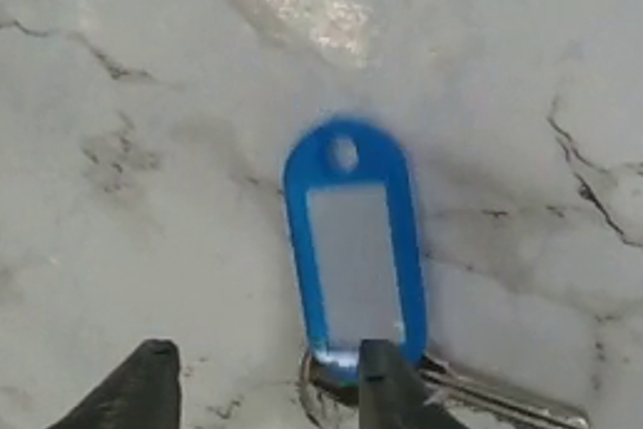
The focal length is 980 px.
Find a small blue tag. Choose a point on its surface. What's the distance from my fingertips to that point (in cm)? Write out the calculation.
Where the fingertips would meet: at (265, 362), depth ~ 14.9 cm
Small blue tag: at (345, 175), depth ~ 17.3 cm
Ahead = object depth - fingertip depth = 17.3 - 14.9 = 2.4 cm
Right of the fingertips ~ 1.3 cm
Down from the fingertips ~ -3.0 cm
Distance = sqrt(ahead**2 + right**2 + down**2) = sqrt(2.4**2 + 1.3**2 + (-3.0)**2) = 4.1 cm
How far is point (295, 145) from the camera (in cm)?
17.6
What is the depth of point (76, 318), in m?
0.21
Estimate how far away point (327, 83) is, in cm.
17.0
